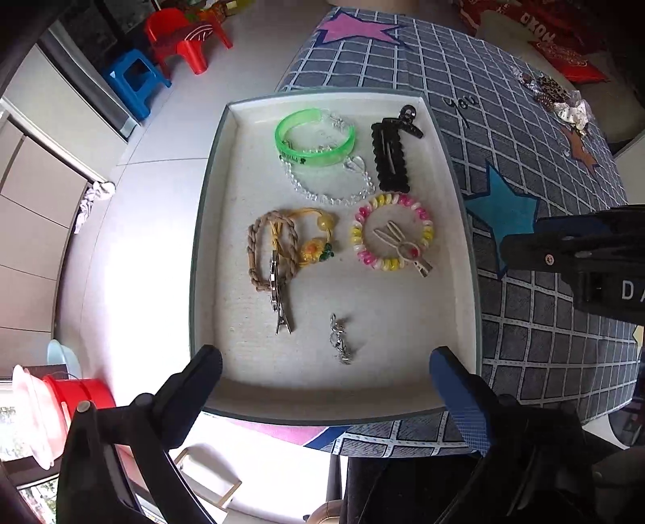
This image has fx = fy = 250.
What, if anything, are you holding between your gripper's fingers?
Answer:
Nothing.
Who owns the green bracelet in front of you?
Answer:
The photo can't tell me who owns it.
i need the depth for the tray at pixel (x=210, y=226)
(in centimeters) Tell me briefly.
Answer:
Roughly 18.9 cm.
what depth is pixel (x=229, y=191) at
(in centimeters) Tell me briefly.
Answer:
Roughly 21.2 cm.
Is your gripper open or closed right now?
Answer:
Open.
